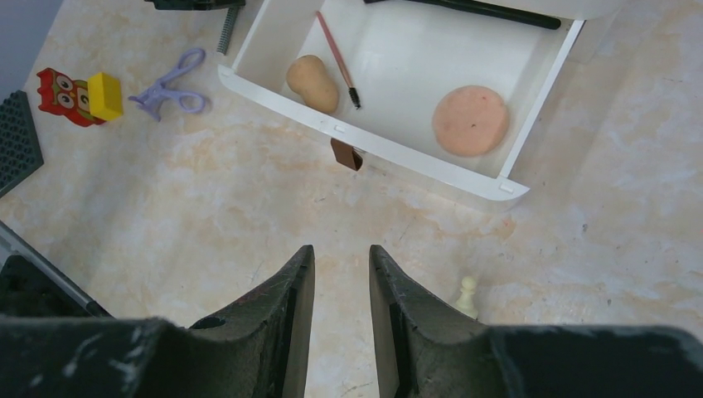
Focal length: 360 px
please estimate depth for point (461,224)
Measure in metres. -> 0.303 metres
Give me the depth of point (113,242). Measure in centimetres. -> 42.7 centimetres
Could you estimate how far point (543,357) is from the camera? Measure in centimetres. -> 3.2 centimetres
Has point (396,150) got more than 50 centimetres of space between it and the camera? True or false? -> false
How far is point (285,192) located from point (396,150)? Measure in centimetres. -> 14.9 centimetres
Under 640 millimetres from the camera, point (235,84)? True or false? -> true
